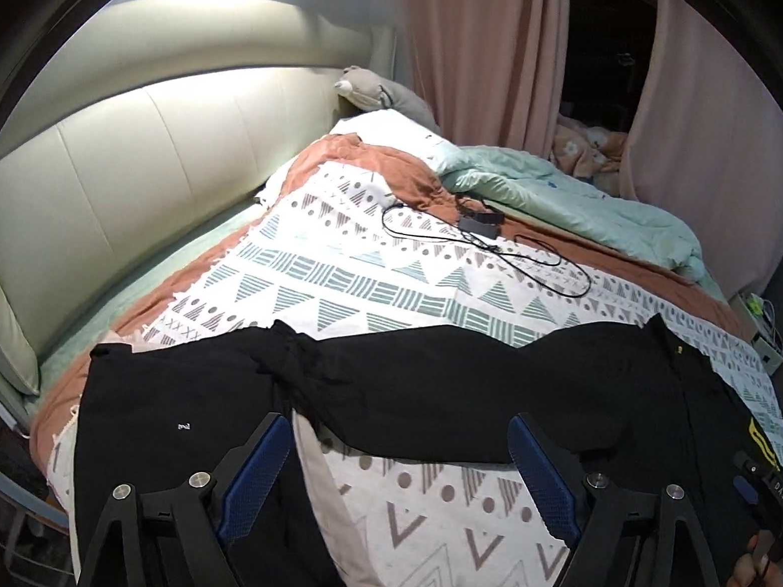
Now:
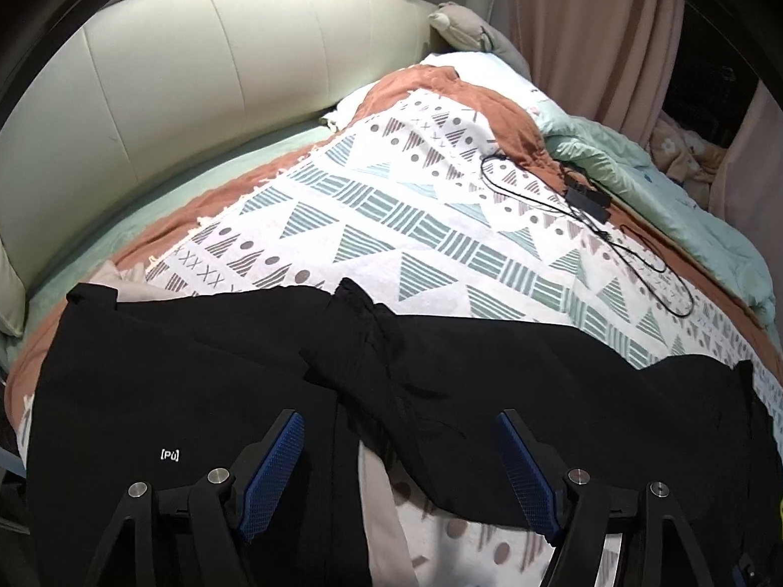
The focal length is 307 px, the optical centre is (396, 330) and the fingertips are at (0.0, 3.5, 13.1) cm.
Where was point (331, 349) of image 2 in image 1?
[267, 355]
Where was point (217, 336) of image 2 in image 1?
[204, 362]
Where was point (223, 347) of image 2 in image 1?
[208, 367]
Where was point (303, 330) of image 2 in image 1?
[252, 351]
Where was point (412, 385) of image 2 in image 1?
[325, 377]
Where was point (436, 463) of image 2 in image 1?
[344, 421]
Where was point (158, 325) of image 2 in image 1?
[166, 360]
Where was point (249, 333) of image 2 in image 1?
[222, 357]
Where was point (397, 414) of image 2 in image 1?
[313, 392]
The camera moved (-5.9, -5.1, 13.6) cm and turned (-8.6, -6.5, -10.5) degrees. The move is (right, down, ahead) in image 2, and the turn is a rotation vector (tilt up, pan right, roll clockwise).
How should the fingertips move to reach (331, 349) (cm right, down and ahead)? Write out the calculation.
Same point in image 1: (267, 355)
Lens distortion: small
Corrected for the turn = (267, 355) rotated by (8.6, 6.5, 10.5) degrees = (308, 289)
Shift in y = 289 - 349 = -60 px
Pixels from centre = 289 - 330 = -41 px
Depth = (focal length * move down - pixels from centre * move ahead) / shift = (307 * (-5.1) - (-41) * 13.6) / (-60) = (-1565.7 - (-557.6)) / (-60) = -1008.1 / (-60) = 16.8 cm
Right of the camera = (x - centre x) * depth / focal length = (331 - 396) * 16.8 / 307 = -3.6 cm
Down from the camera = (y - centre y) * depth / focal length = (349 - 330) * 16.8 / 307 = 1.0 cm
From the fingertips = (right, down, depth) - fingertips = (-3.6, 1.0, 16.8) - (0.0, 3.5, 13.1) = (-3.6, -2.5, 3.7) cm
Between the fingers? no
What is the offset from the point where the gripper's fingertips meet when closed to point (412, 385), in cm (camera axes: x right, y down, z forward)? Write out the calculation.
Same point in image 1: (325, 377)
Lens distortion: small
Corrected for the turn = (325, 377) rotated by (8.6, 6.5, 10.5) degrees = (358, 320)
Shift in y = 320 - 385 = -65 px
Pixels from centre = 320 - 330 = -10 px
Depth = (focal length * move down - pixels from centre * move ahead) / shift = (307 * (-5.1) - (-10) * 13.6) / (-65) = (-1565.7 - (-136)) / (-65) = -1429.7 / (-65) = 22.0 cm
Right of the camera = (x - centre x) * depth / focal length = (412 - 396) * 22.0 / 307 = 1.1 cm
Down from the camera = (y - centre y) * depth / focal length = (385 - 330) * 22.0 / 307 = 3.9 cm
From the fingertips = (right, down, depth) - fingertips = (1.1, 3.9, 22.0) - (0.0, 3.5, 13.1) = (1.1, 0.4, 8.9) cm
Between the fingers? no
